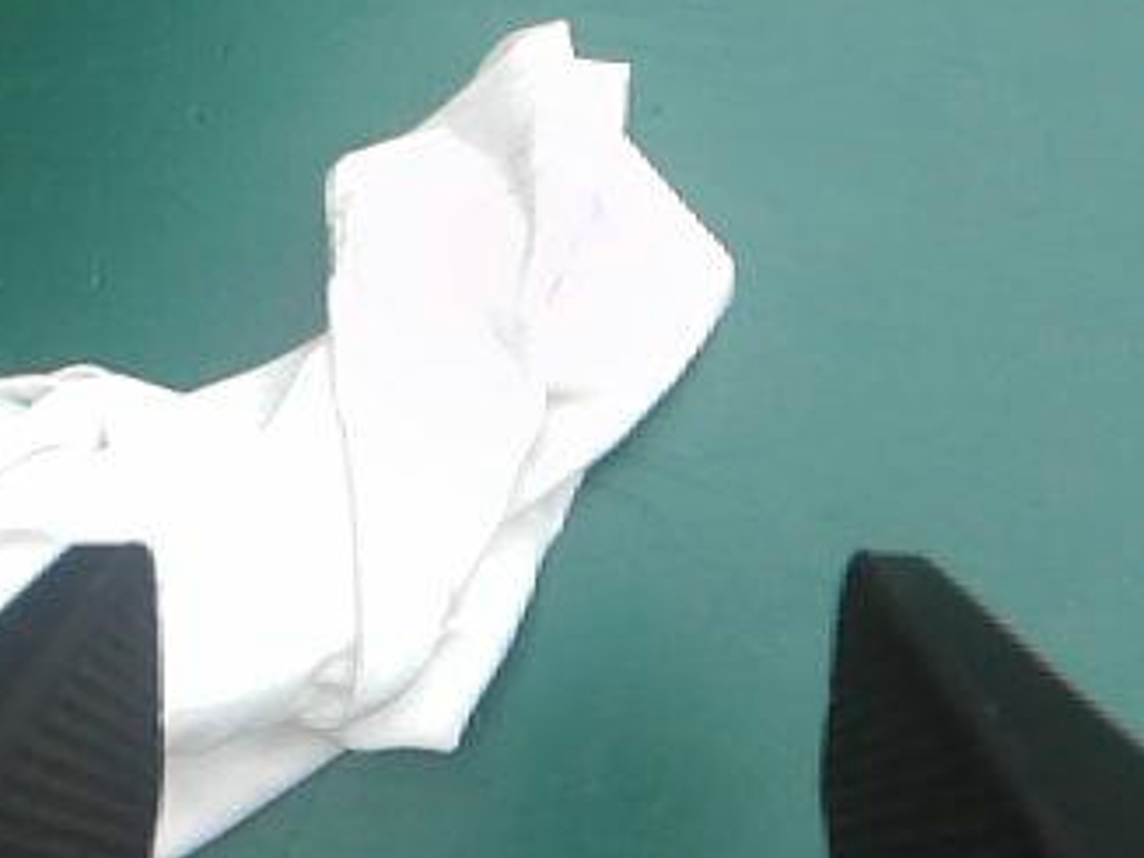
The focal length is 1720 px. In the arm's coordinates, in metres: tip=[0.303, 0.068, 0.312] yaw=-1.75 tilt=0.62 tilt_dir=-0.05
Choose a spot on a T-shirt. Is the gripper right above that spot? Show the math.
T-shirt: pixel (414, 404)
Spot straight below the gripper: (581, 671)
Offset right in the picture ≈ -0.032 m
Offset up in the picture ≈ 0.049 m
Picture right, in the arm's axes = (cos(yaw), sin(yaw)) = (cos(-1.75), sin(-1.75)) = (-0.178, -0.984)
Picture up, in the arm's axes = (-sin(yaw), cos(yaw)) = (0.984, -0.178)
Move = offset right * picture right + offset up * picture up = -0.032 * (-0.178, -0.984) + 0.049 * (0.984, -0.178) = (0.054, 0.023) m
Target = tip + move = (0.303, 0.068) + (0.054, 0.023) = (0.357, 0.091) m
Length of the move = sqrt(0.054^2 + 0.023^2) = 0.059 m
Lined up (within 0.02 m)? 0.059 >= 0.02, so no
